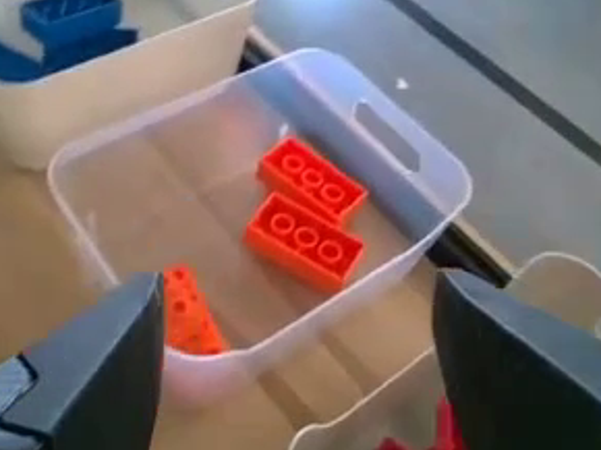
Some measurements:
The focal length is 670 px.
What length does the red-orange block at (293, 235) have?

At full length, the red-orange block at (293, 235) measures close to 6.5 centimetres.

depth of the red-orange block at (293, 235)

Looking through the camera, the red-orange block at (293, 235) is about 39.9 centimetres away.

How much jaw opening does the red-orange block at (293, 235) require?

The red-orange block at (293, 235) is approximately 3.6 centimetres in width.

